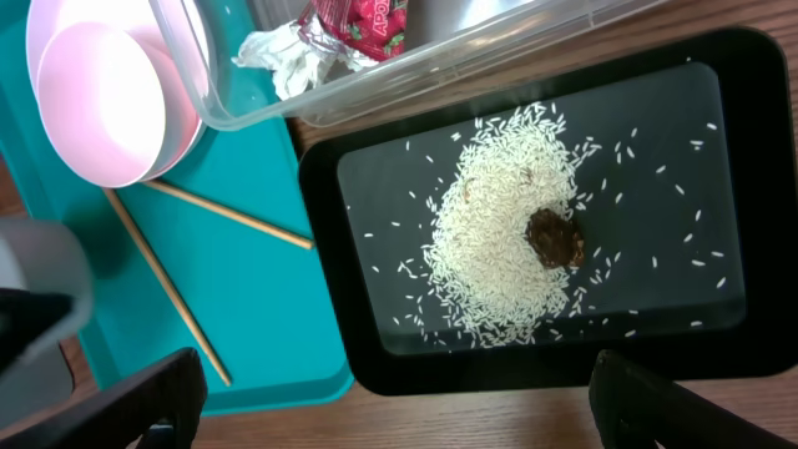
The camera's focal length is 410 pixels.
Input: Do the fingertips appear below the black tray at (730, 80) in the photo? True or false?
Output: True.
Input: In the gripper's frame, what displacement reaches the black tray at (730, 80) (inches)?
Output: You'd move 7.3 inches to the right, 2.0 inches up and 6.6 inches forward.
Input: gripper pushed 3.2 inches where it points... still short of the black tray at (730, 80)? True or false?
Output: True
